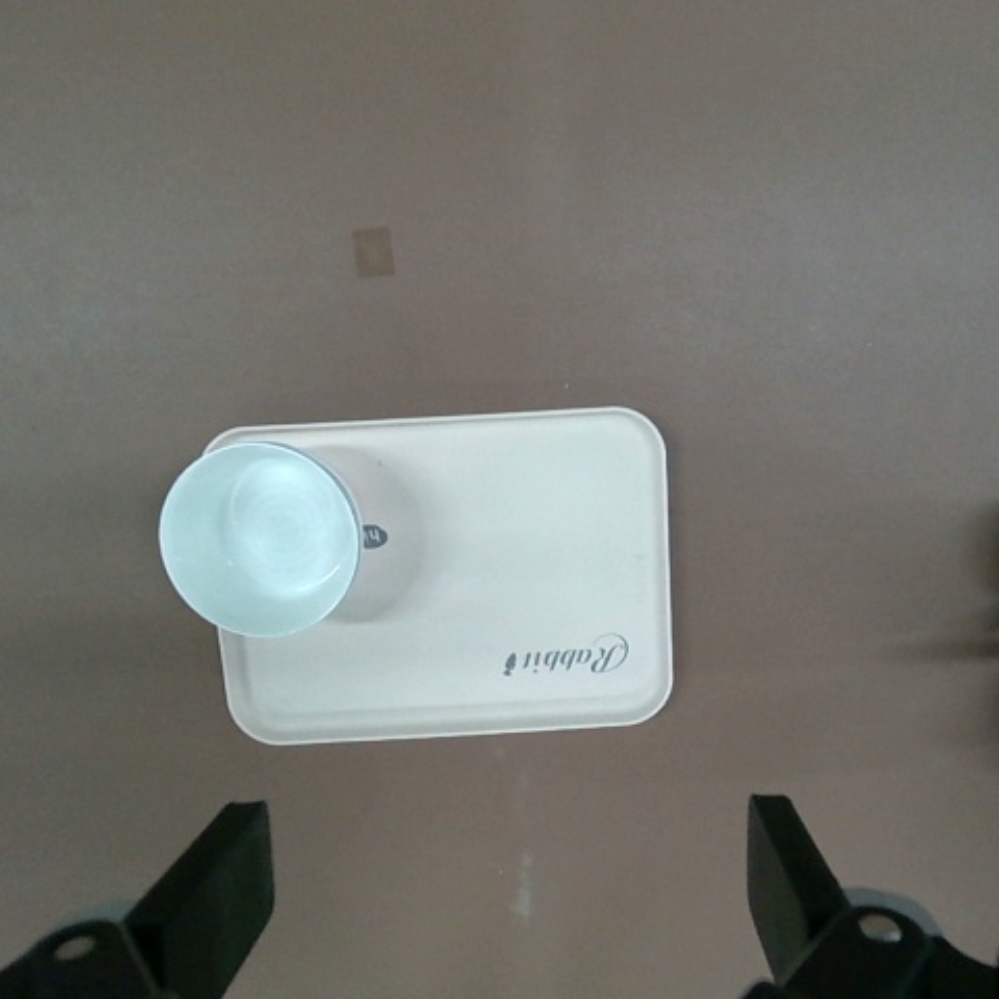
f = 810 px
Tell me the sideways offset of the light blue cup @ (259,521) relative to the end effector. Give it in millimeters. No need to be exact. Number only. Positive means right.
-187
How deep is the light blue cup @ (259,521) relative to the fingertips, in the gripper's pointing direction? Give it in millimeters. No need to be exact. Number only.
358
